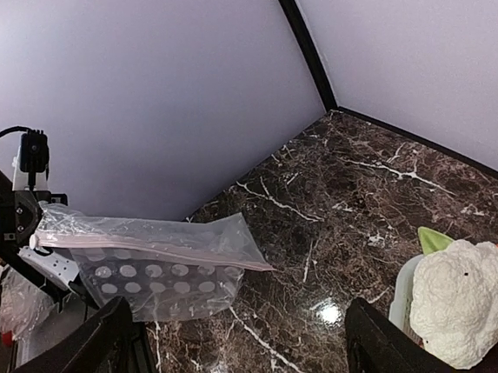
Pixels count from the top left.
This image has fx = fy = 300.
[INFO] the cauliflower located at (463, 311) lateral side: Right
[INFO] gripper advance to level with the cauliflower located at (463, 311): 0.037 meters
